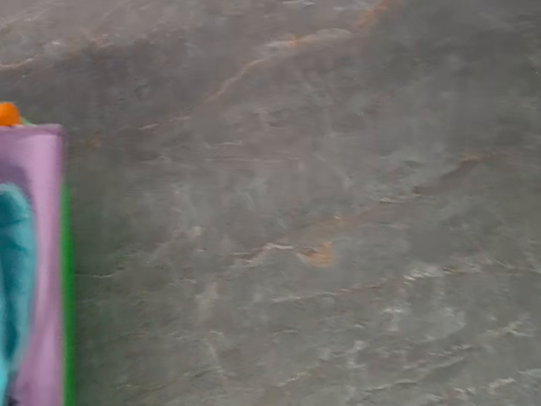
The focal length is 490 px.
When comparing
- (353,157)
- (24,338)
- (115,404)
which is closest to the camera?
(24,338)

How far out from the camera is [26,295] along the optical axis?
18.5cm

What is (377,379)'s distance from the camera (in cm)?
30.9

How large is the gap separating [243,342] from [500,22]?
10.13 inches

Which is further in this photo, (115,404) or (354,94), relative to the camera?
(354,94)

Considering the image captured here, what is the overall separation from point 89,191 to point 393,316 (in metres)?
0.21

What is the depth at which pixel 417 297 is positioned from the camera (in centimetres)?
32.4

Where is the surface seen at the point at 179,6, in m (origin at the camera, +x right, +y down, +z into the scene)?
(-0.075, -0.149, 0.391)

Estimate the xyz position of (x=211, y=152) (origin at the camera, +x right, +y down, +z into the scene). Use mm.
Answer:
(-44, -34, 352)

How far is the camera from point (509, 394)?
1.015 ft

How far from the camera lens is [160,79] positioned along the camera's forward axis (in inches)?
14.62

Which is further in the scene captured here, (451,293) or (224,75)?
(224,75)

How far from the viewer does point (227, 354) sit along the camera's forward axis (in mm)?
312

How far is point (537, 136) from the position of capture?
1.160ft

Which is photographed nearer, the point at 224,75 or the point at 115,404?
the point at 115,404

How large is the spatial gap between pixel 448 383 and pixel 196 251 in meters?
0.16

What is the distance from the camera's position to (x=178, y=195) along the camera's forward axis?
0.34 metres

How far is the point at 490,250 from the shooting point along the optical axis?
332mm

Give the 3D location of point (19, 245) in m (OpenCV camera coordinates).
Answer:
(-0.108, 0.017, 0.190)

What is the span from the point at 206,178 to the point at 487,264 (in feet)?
0.56

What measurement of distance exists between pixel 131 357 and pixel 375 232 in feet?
0.56

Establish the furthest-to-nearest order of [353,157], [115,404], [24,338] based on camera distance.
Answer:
[353,157] > [115,404] > [24,338]

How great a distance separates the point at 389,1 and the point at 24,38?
291mm
